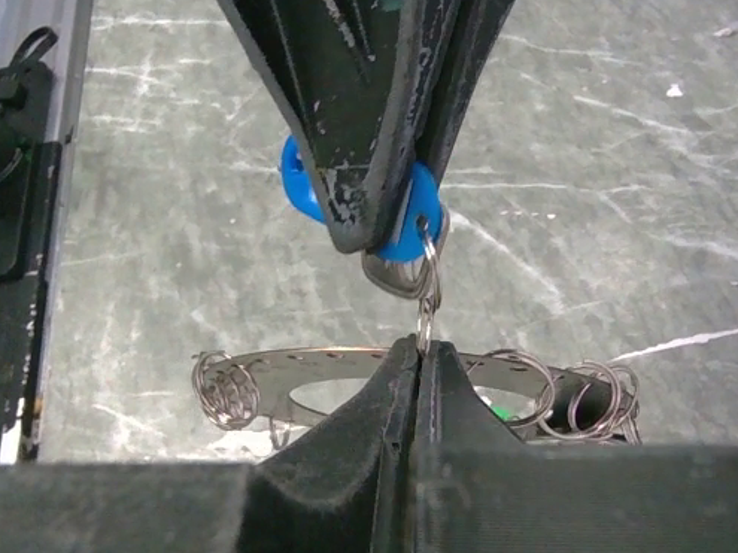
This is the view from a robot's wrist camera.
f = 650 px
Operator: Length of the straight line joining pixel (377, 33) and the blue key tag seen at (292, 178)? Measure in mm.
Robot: 44 mm
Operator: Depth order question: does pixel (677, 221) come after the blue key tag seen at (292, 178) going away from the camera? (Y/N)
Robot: Y
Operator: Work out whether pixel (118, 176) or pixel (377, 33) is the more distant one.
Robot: Probably pixel (118, 176).
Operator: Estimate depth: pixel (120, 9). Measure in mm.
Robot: Somewhere near 581 mm.
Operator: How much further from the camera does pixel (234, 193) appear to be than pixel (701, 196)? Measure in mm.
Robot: Around 73 mm deeper.
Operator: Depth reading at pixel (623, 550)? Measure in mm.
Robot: It's 29 mm away.
